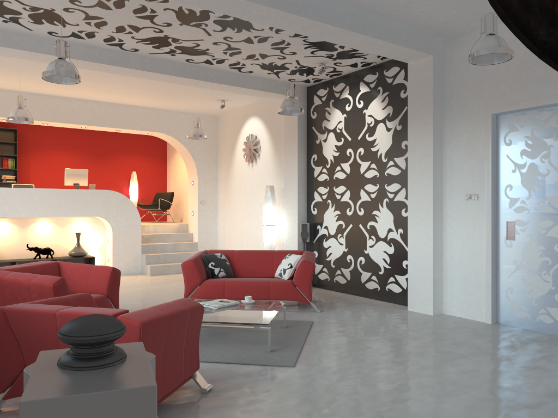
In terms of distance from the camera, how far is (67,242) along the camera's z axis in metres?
9.73

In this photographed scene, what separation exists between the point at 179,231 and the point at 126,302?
432 cm

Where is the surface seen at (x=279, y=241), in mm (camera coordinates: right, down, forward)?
(16, 616, 9182)

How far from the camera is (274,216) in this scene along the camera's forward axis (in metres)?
8.70

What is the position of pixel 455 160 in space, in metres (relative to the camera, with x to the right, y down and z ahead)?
(2.22, -0.61, 6.09)

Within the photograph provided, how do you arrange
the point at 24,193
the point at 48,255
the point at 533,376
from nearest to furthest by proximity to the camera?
the point at 533,376, the point at 24,193, the point at 48,255

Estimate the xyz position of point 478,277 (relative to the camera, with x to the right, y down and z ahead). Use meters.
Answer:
(2.40, 0.83, 5.83)

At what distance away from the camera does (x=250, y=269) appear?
6.98 m

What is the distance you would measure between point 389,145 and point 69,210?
619 cm

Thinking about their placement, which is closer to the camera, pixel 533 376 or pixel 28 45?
pixel 533 376

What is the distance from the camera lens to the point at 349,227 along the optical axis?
7637 millimetres

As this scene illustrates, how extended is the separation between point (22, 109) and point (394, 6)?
5726 mm

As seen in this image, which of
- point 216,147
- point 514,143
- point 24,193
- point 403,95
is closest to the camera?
point 514,143

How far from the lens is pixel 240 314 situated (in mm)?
4831

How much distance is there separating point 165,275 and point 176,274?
0.22 m

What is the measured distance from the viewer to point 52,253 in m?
9.57

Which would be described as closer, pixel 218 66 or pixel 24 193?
pixel 218 66

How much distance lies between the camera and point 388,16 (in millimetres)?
5387

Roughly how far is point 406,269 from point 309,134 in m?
3.04

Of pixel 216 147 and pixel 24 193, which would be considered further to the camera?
pixel 216 147

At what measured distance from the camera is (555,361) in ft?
14.0

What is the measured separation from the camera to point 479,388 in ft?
11.9

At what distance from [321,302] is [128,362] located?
635 cm
